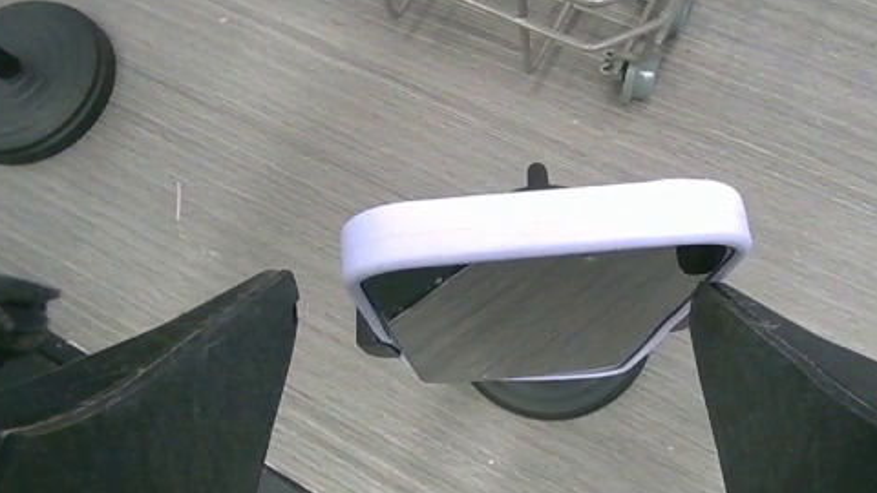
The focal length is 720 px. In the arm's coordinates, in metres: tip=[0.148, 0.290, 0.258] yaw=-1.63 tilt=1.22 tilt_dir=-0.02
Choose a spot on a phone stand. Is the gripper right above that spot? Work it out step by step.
Phone stand: pixel (539, 398)
Where the gripper would land: (490, 301)
Error right in the image ~ -0.002 m
Error up in the image ~ 0.001 m
Image right, in the arm's axes = (cos(yaw), sin(yaw)) = (cos(-1.63), sin(-1.63)) = (-0.059, -0.998)
Image up, in the arm's axes = (-sin(yaw), cos(yaw)) = (0.998, -0.059)
Move = error right * image right + error up * image up = -0.002 * (-0.059, -0.998) + 0.001 * (0.998, -0.059) = (0.001, 0.002) m
Goal = tip + move = (0.148, 0.290) + (0.001, 0.002) = (0.149, 0.292) m
Distance to move = sqrt(0.001**2 + 0.002**2) = 0.002 m
Lined up (within 0.02 m)? 0.002 < 0.02, so yes
